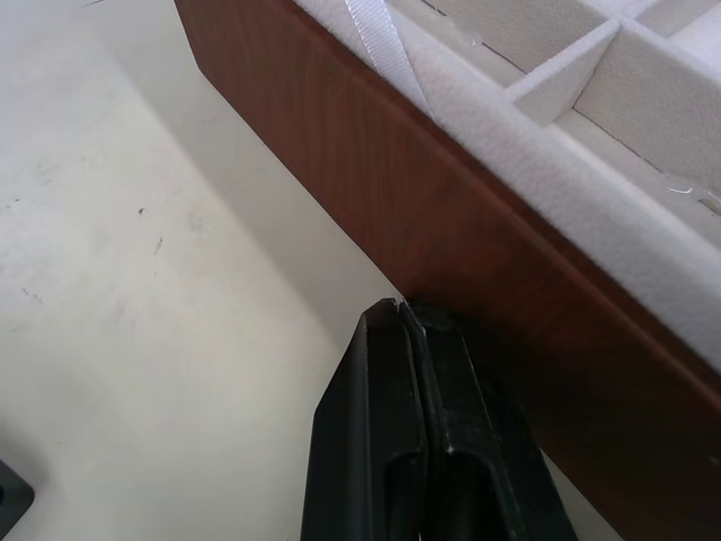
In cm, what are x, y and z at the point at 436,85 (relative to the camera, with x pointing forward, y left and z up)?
(6.0, -1.0, 2.5)

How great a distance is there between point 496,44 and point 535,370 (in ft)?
0.31

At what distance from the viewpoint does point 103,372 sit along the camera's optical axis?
94mm

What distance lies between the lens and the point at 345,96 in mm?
73

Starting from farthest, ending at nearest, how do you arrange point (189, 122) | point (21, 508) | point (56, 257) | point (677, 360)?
1. point (189, 122)
2. point (56, 257)
3. point (21, 508)
4. point (677, 360)

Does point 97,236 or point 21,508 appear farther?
point 97,236

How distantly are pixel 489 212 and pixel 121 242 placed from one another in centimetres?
9.0

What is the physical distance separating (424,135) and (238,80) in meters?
0.07

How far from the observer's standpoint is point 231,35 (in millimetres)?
98

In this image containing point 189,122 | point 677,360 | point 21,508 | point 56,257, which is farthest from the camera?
point 189,122

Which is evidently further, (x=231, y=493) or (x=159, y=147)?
(x=159, y=147)

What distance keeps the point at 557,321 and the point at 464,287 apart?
0.054 ft

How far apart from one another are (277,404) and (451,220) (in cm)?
5.2

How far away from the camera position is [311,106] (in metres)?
0.09

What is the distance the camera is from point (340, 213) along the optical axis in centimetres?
10.6

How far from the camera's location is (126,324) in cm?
9.9

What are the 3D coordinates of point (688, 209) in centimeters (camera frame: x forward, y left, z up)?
(10.4, -7.7, 1.4)

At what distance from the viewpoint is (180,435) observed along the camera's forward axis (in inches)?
3.45

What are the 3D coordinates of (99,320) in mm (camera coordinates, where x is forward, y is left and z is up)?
(99, 59, -12)

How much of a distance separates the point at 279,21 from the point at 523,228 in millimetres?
56

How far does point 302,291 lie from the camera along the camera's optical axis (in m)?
0.10

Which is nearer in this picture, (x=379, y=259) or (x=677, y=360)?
(x=677, y=360)

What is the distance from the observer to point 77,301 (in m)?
0.10
